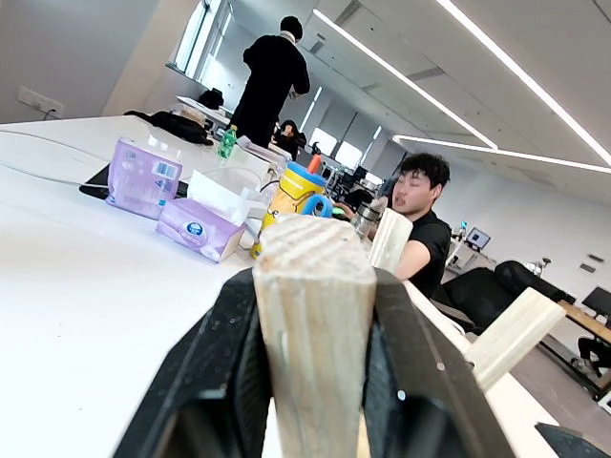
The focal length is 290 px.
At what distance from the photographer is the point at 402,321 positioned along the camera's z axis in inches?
2.41

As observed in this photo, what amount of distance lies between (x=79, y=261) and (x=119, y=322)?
0.11 metres

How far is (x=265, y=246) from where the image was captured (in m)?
0.07

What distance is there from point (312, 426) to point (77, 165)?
706 mm

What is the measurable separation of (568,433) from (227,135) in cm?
141.4

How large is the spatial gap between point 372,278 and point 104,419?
26.0cm

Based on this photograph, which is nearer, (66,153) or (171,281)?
(171,281)

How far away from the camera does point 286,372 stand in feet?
0.22

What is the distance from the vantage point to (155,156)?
1.562ft

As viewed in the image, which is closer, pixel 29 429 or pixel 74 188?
pixel 29 429

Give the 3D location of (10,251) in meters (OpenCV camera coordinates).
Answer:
(-0.324, 0.001, 0.308)

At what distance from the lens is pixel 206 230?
19.13 inches

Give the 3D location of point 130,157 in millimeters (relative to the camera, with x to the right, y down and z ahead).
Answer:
(-290, -148, 465)

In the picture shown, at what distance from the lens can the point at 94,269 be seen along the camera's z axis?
0.35 meters

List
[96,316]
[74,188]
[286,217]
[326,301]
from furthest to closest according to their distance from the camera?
[74,188] > [96,316] > [286,217] > [326,301]

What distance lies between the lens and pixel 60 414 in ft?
0.68

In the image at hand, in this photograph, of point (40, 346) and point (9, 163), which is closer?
point (40, 346)

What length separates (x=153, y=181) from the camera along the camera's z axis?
493mm

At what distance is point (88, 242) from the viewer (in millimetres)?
386

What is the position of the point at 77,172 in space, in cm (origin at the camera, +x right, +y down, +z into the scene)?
(-43.9, -14.7, 54.5)

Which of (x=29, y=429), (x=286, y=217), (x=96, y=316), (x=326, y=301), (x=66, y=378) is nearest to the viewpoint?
(x=326, y=301)

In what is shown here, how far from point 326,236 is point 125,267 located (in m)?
0.39

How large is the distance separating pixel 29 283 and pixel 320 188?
42.4 centimetres
